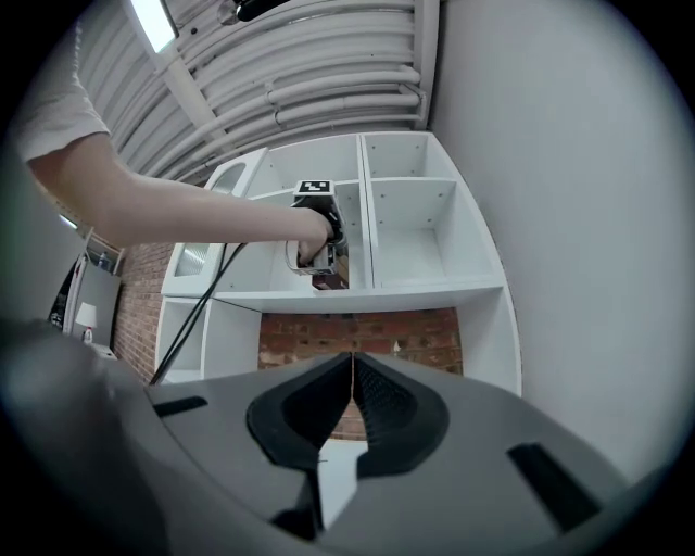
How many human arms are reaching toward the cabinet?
One arm is reaching toward the cabinet.
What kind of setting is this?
It is an indoor room with a cabinet unit against a brick wall and pipes along the ceiling.
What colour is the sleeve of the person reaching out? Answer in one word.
White
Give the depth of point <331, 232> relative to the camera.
28.7 centimeters
